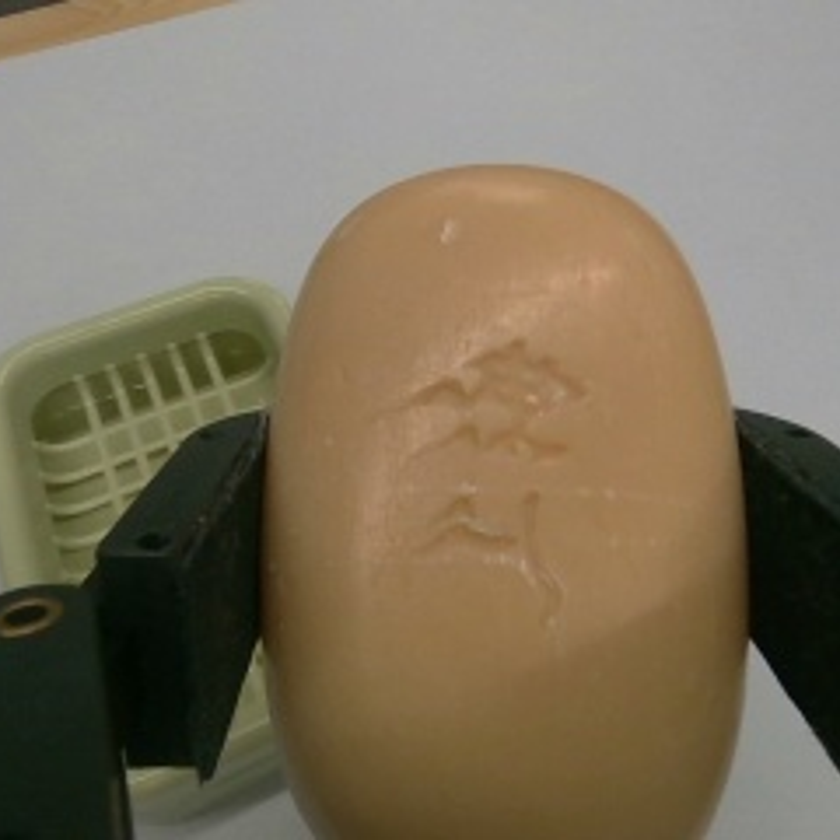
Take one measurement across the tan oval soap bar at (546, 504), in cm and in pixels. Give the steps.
Physical size ≈ 5.1 cm
Endpoints: (267, 504), (740, 504)
Apparent size = 740 - 267 = 473 px
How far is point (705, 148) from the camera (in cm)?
29.3
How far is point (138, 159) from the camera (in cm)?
28.5
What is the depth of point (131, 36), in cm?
32.8
